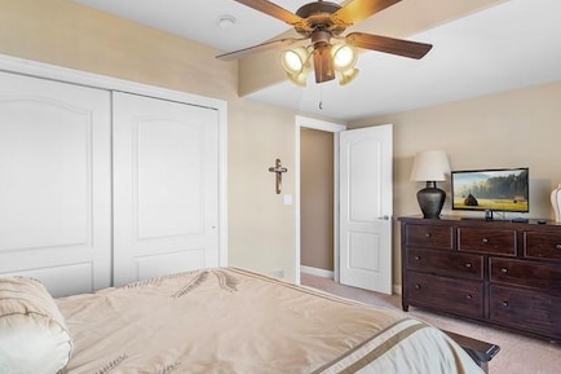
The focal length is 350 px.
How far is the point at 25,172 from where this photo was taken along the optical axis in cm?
249

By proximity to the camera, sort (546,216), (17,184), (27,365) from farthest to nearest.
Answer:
(546,216) > (17,184) > (27,365)

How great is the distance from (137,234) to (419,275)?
2.60m

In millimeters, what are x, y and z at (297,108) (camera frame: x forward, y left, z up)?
(4019, -214, 895)

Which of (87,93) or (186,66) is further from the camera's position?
(186,66)

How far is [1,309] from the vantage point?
1.10 m

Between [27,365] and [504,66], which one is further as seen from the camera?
[504,66]

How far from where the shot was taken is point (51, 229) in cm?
259

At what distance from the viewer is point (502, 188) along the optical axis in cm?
312

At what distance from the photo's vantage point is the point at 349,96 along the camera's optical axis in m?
3.47

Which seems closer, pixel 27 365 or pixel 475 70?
pixel 27 365

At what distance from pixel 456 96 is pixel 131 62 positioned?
300 cm

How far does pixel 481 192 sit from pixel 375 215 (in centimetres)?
124

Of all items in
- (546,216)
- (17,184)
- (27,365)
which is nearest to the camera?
(27,365)

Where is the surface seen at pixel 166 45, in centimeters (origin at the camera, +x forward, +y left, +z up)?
(311, 97, 121)

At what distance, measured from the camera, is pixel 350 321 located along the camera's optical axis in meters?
1.32

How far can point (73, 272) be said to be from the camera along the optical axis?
2.67 m

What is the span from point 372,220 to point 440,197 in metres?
0.99

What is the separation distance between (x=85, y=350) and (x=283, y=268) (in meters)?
2.83

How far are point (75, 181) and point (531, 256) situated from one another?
11.6 ft

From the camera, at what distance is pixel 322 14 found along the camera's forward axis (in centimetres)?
166

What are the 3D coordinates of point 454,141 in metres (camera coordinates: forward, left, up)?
(3.63, -1.85, 0.48)

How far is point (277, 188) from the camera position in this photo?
392cm
